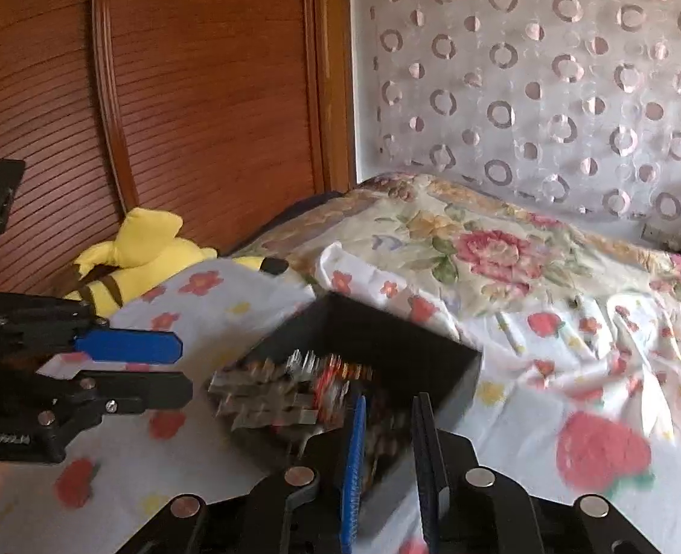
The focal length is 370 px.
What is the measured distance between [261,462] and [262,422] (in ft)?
0.12

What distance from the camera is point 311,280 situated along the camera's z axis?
806 mm

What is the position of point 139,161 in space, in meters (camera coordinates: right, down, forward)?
(-0.497, -0.288, 0.785)

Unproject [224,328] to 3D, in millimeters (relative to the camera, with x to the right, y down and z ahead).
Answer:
(-115, 49, 353)

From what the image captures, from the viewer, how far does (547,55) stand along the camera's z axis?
1.35 m

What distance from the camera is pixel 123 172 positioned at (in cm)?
75.4

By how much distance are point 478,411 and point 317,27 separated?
4.184 feet

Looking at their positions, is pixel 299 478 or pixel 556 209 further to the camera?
pixel 556 209

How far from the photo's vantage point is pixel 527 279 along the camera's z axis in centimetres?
83.4

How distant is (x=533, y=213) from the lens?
115.5cm

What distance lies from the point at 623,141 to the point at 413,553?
190.4 centimetres

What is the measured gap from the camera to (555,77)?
138.1 centimetres

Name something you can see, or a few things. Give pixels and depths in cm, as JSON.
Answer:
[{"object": "yellow plush toy", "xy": [143, 263], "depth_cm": 67.4}]

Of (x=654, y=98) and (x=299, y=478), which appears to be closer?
(x=299, y=478)

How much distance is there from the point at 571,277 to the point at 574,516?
3.091ft

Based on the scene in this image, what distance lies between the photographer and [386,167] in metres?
2.24

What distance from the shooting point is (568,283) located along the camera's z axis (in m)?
0.80

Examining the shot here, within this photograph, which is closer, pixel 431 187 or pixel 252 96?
pixel 252 96
